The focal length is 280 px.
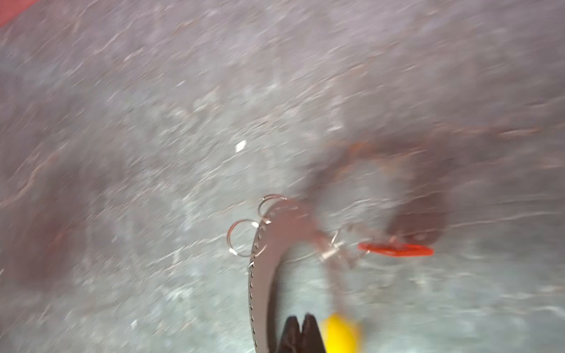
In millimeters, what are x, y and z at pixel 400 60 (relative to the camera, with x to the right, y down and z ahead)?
(75, -69, 175)

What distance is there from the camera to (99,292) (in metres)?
0.297

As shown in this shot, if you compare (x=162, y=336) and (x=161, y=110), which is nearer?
(x=162, y=336)

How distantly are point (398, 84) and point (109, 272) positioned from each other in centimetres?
30.7

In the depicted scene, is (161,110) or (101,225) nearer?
(161,110)

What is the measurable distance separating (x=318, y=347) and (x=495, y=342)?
11.8 centimetres

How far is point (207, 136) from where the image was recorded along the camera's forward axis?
0.250 m

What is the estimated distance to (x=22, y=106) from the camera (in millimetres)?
445

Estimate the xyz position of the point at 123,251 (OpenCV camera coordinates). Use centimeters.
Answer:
(-15.3, 6.8, 28.5)

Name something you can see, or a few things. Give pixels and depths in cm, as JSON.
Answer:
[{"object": "red-tagged key", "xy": [395, 248], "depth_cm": 16.4}]

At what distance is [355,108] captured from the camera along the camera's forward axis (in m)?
0.186

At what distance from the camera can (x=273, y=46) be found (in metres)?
0.226

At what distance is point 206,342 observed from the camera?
223 millimetres

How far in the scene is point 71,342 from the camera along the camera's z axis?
1.013ft

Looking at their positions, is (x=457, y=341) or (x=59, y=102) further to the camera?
(x=59, y=102)

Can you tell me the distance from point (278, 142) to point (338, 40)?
8.1 centimetres

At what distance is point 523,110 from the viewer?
14.1 centimetres

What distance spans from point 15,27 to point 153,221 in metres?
0.491
